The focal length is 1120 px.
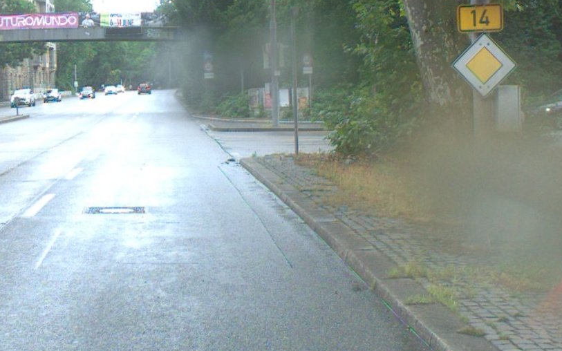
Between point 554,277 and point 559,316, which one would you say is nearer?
point 559,316

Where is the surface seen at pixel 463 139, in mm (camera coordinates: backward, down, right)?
(-22251, -684, 3537)

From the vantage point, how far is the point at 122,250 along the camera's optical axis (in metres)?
10.9

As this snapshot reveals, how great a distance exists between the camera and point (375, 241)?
1057 cm

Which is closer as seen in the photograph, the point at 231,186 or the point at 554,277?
the point at 554,277

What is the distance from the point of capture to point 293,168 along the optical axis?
64.0ft

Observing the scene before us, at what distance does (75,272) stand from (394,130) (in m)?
14.9

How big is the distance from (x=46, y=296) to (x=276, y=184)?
30.3 ft

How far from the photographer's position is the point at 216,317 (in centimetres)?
785

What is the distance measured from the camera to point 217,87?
205 ft

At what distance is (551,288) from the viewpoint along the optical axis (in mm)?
8257

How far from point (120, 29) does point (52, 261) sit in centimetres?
6435

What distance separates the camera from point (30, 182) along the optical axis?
62.7 feet

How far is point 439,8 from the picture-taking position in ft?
74.2

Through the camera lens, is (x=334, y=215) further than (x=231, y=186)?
No

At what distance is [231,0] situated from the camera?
64014mm

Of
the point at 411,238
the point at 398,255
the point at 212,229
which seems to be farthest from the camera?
the point at 212,229

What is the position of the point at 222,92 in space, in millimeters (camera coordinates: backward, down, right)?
(-62465, -4446, -3233)

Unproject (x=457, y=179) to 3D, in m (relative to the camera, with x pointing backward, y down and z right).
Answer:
(-16.30, 0.04, 2.49)

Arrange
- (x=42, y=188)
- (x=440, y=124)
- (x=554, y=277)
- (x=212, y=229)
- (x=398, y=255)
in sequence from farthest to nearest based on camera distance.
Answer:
(x=440, y=124) → (x=42, y=188) → (x=212, y=229) → (x=398, y=255) → (x=554, y=277)

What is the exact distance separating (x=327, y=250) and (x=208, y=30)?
53.0 meters

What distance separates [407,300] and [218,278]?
2.05 m

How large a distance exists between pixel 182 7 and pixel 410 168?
45.6 meters
